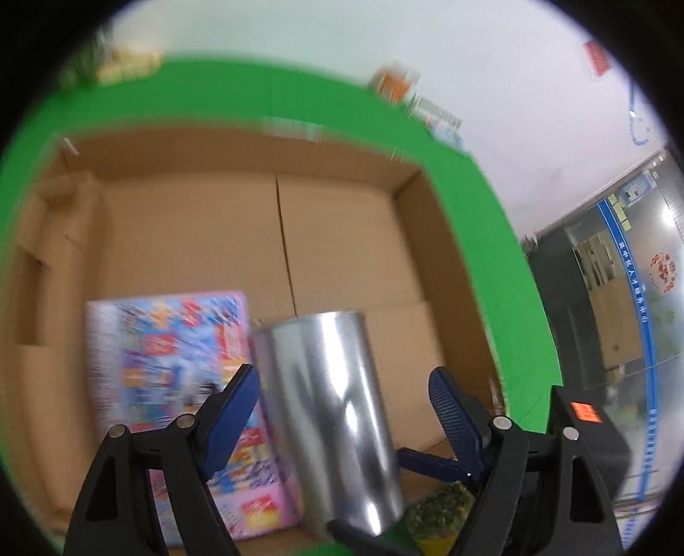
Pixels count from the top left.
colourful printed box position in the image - (x=179, y=377)
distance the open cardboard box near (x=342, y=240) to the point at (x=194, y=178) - 17.5 centimetres
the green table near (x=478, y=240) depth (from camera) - 44.5 centimetres
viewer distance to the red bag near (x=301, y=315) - Red bag not found
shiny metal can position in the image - (x=333, y=411)
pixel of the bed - Bed not visible
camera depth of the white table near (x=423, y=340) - Not found
